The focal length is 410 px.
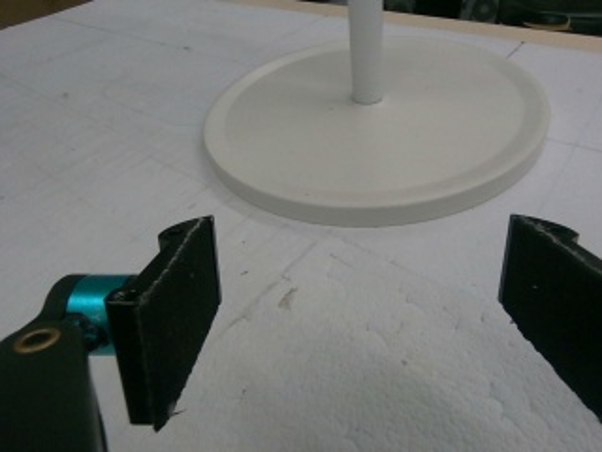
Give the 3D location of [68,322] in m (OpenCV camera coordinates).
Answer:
(-0.037, 0.016, 0.067)

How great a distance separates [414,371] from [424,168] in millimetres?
101

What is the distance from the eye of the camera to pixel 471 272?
162 mm

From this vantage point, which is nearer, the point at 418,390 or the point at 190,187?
the point at 418,390

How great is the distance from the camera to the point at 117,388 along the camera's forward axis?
137mm

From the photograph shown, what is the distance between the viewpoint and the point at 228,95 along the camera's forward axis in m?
0.28

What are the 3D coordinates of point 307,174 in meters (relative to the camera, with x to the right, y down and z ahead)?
(0.004, -0.026, 0.206)

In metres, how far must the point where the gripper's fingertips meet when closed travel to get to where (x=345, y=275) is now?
0.06

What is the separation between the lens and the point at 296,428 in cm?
12.7

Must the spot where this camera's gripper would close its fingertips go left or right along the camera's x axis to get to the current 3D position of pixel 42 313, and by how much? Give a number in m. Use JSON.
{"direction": "left", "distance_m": 0.060}

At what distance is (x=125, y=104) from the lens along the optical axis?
0.32 metres

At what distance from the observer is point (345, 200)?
0.19 m

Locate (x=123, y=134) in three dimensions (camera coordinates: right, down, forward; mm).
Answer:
(-122, -63, 287)

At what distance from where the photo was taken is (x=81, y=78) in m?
0.38

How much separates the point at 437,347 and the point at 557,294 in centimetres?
6.6

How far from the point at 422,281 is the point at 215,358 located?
84 mm

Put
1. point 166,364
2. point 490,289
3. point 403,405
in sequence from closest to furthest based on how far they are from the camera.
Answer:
point 166,364 < point 403,405 < point 490,289

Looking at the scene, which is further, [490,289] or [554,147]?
[554,147]

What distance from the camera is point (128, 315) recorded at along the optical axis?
0.07 meters

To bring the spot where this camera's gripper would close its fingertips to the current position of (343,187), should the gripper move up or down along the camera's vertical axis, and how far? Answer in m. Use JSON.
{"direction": "up", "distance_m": 0.025}

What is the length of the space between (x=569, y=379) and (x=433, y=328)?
0.227 feet

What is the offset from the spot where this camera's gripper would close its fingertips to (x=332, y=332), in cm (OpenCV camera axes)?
(-0.2, 3.3, 3.9)

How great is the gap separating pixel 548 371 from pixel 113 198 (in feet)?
0.72

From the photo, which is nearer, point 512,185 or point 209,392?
point 209,392

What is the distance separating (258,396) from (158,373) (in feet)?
0.24

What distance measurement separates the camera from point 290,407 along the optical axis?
13.2cm

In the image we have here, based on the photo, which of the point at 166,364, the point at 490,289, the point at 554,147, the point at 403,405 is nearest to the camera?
the point at 166,364
